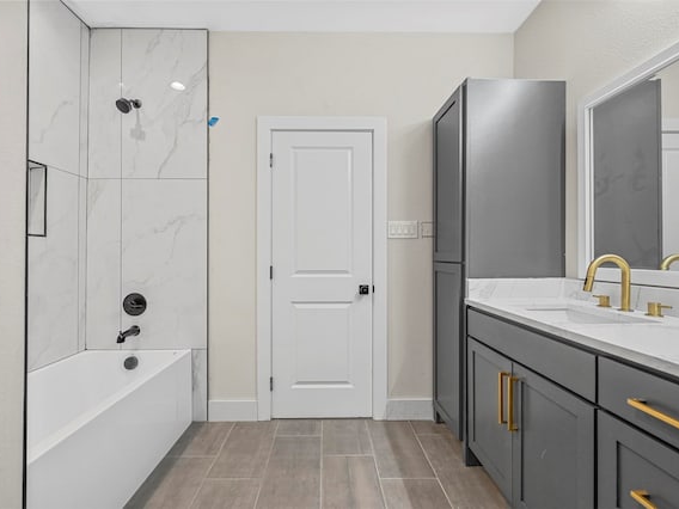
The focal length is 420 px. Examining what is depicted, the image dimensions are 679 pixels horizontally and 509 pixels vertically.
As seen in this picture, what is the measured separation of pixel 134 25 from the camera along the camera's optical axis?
2786mm

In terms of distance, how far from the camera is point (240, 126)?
113 inches

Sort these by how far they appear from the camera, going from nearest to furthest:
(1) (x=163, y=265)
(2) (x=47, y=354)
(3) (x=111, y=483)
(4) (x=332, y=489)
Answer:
(3) (x=111, y=483), (4) (x=332, y=489), (2) (x=47, y=354), (1) (x=163, y=265)

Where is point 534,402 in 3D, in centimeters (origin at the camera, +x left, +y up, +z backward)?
(-70, -53, -155)

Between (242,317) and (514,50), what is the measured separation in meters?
2.60

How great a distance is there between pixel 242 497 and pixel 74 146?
2321 millimetres

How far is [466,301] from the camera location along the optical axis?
2.29 m

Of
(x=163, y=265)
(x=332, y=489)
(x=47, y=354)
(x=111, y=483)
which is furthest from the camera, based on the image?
(x=163, y=265)

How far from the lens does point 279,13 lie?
2677 mm

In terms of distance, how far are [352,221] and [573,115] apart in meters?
1.40

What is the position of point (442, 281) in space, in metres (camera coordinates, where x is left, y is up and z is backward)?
(-0.64, -0.17, -2.67)

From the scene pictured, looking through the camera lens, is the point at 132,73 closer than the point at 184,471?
No

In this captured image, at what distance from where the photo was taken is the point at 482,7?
264 centimetres

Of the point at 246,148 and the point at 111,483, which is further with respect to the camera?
the point at 246,148

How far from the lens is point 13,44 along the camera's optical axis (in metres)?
0.78

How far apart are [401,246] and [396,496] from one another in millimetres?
1522

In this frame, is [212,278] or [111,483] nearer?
[111,483]

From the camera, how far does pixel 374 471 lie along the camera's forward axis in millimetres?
2192

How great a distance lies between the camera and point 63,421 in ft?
7.73

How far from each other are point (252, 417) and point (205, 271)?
104cm

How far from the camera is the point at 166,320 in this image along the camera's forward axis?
9.26 ft

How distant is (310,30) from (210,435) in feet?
8.93

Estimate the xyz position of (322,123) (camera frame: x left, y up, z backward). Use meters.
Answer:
(0.12, 0.88, -2.86)
